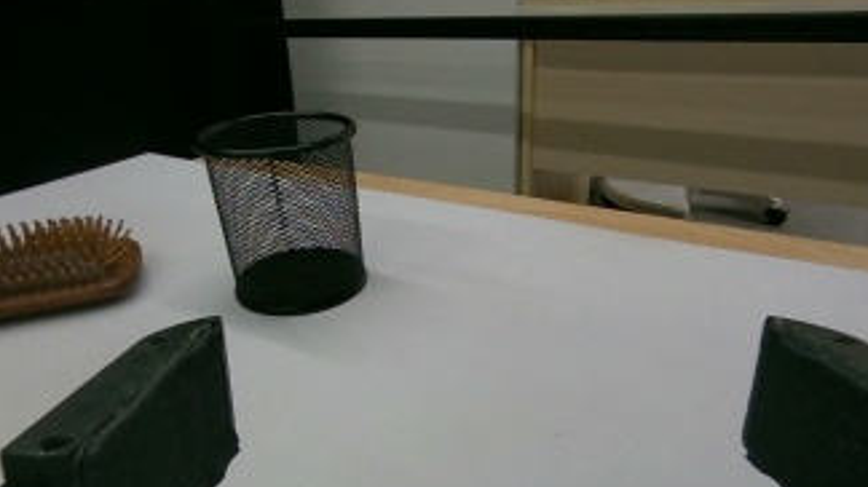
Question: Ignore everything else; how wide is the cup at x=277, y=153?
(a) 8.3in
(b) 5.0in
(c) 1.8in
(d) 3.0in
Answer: (d)

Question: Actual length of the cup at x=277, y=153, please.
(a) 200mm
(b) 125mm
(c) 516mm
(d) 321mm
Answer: (b)

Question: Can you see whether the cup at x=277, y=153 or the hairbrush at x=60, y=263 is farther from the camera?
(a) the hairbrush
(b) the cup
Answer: (a)

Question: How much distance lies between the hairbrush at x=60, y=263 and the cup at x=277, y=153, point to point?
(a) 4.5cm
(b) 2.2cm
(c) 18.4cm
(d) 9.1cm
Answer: (c)

